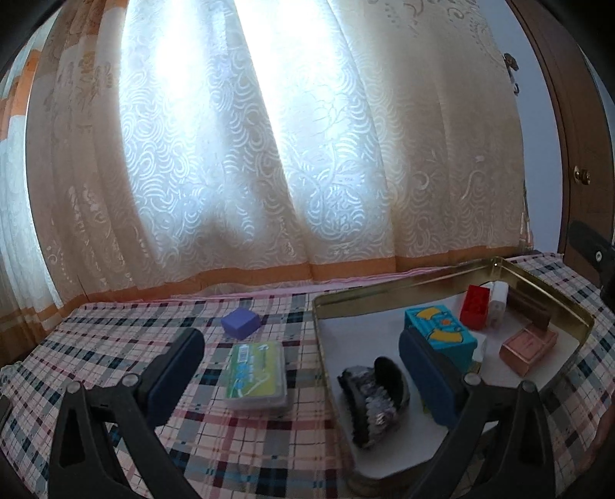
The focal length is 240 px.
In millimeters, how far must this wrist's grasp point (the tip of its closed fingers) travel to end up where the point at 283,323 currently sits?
176

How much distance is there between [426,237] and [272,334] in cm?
28.3

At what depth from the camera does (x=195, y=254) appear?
39.9cm

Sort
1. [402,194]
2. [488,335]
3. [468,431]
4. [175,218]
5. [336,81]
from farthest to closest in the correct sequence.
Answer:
[175,218], [402,194], [336,81], [488,335], [468,431]

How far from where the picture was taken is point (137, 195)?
31.0 cm

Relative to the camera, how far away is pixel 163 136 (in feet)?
0.995

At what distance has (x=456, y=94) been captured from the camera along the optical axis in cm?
23.5

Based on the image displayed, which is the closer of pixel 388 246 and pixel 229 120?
pixel 229 120

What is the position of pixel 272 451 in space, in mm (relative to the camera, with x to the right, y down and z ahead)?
(-22, 144, 135)

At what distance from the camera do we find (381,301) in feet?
0.860

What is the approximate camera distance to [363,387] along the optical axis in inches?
5.89

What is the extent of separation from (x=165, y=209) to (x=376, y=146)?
34.5cm

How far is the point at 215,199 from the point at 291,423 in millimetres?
339

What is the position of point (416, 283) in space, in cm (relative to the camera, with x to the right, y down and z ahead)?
(14.1, 2.5, 26.1)

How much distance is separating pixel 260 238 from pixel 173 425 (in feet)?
0.924

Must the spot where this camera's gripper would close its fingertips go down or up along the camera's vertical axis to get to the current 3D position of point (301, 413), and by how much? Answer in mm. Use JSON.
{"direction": "down", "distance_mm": 92}

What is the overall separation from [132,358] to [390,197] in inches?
17.59

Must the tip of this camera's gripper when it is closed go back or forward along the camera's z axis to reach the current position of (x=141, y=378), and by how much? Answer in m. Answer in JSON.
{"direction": "back", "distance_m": 0.069}

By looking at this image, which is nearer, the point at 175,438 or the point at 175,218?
the point at 175,438

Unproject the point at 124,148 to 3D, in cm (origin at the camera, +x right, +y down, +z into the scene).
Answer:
(-29.4, -19.1, 27.5)

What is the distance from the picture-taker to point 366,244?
355mm

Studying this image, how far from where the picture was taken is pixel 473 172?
288 mm

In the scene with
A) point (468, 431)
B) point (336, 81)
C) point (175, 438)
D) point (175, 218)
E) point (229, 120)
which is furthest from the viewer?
point (175, 218)

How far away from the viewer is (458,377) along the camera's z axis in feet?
0.205

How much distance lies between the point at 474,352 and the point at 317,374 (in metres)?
0.149

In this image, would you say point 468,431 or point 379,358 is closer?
point 468,431

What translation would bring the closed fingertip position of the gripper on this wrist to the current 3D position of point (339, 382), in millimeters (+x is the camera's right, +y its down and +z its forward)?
(31, 59, 35)
